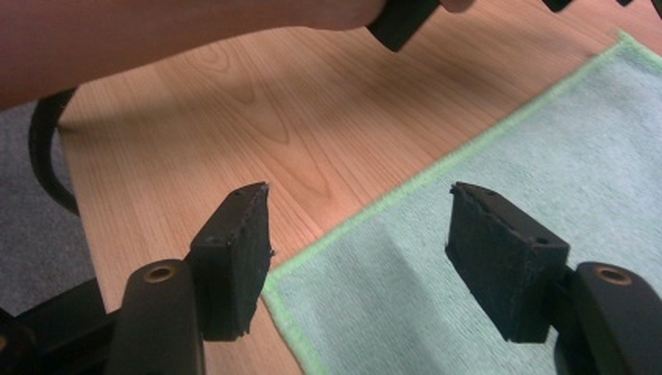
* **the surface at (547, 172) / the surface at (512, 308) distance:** 11.2 cm
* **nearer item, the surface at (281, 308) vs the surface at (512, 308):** the surface at (512, 308)
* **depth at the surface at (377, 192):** 15.6 cm
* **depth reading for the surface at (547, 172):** 15.9 cm
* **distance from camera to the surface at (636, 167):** 15.8 cm
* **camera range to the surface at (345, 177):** 16.2 cm
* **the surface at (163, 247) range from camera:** 14.4 cm
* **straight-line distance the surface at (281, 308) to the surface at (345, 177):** 6.6 cm
